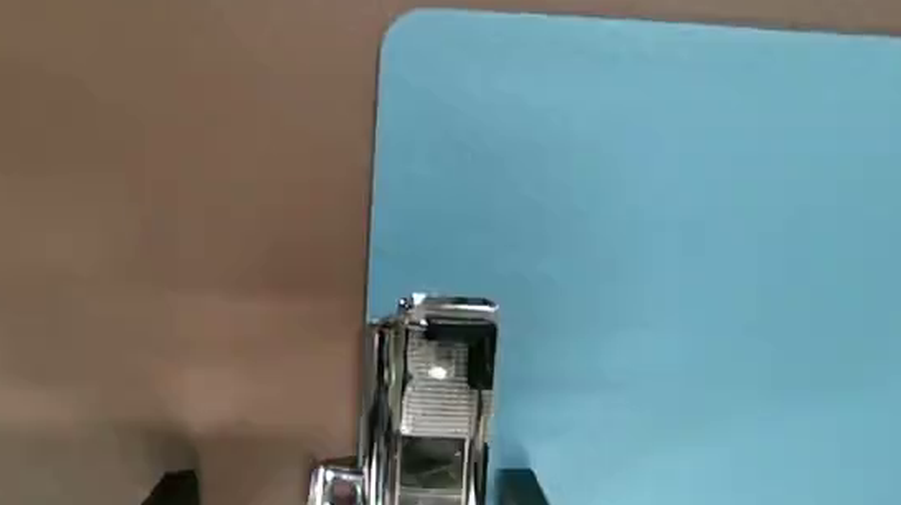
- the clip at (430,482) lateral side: Right
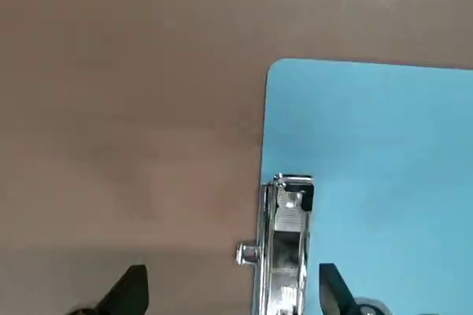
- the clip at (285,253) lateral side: Right
